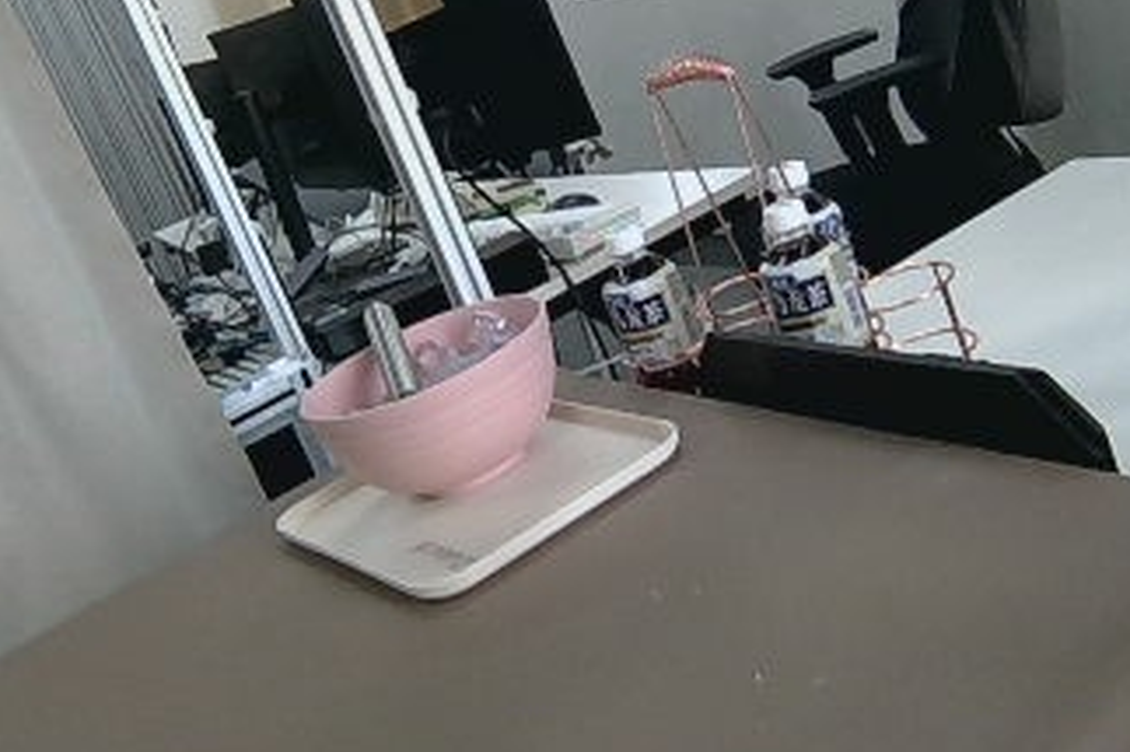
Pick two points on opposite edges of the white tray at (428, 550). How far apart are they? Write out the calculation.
Physical span ≈ 26.5 cm
Edges: (332, 559), (676, 439)
Apparent span = sqrt((676 - 332)^2 + (559 - 439)^2) = 364 px
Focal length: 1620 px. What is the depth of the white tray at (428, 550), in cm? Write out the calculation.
Depth = focal length * physical span / apparent span = 1620 * 26.5 / 364 = 117.9 cm
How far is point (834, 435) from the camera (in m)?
1.028
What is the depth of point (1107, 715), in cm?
65.5
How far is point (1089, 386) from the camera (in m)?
1.192
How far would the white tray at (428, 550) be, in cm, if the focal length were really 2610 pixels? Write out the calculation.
Depth = focal length * physical span / apparent span = 2610 * 26.5 / 364 = 190.0 cm
